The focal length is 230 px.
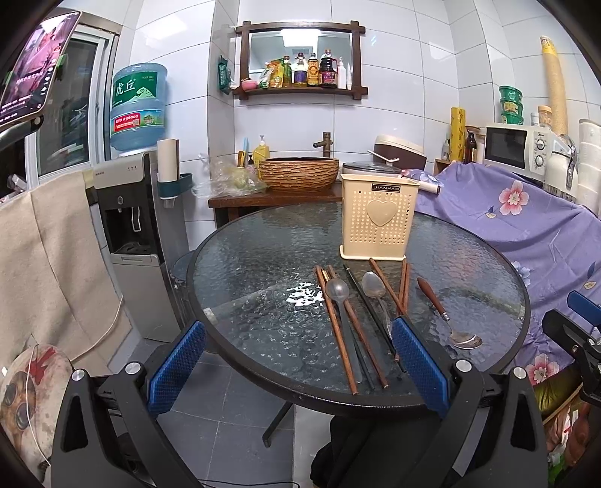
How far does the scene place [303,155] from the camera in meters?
1.285

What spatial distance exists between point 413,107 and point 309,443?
180.0 centimetres

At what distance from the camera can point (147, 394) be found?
5.6 cm

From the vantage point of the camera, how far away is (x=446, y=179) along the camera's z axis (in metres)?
1.007

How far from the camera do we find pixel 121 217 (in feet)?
2.511

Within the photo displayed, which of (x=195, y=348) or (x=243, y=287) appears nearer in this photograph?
(x=195, y=348)

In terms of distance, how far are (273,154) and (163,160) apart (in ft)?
2.358

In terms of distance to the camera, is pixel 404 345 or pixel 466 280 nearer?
pixel 404 345

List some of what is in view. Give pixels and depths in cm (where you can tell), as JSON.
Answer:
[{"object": "wooden-handled spoon", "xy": [445, 317], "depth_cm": 27.0}, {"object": "water dispenser", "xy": [132, 210]}, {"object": "cream utensil holder", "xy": [378, 222], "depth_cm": 40.2}, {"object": "woven basin", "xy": [298, 175], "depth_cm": 92.7}, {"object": "round glass table", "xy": [255, 262]}]

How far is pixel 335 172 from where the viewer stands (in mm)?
1019

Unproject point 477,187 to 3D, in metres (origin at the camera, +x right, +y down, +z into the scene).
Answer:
(0.854, -0.312, 0.834)

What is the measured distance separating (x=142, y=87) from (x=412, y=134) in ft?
4.840

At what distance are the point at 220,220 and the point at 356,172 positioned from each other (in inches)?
26.13

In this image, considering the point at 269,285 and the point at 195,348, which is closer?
the point at 195,348

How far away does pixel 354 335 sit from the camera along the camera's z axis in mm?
265

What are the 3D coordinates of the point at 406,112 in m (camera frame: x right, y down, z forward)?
(0.662, -0.878, 1.132)

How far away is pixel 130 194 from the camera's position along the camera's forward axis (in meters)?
0.697

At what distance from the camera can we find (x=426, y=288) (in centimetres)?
32.5
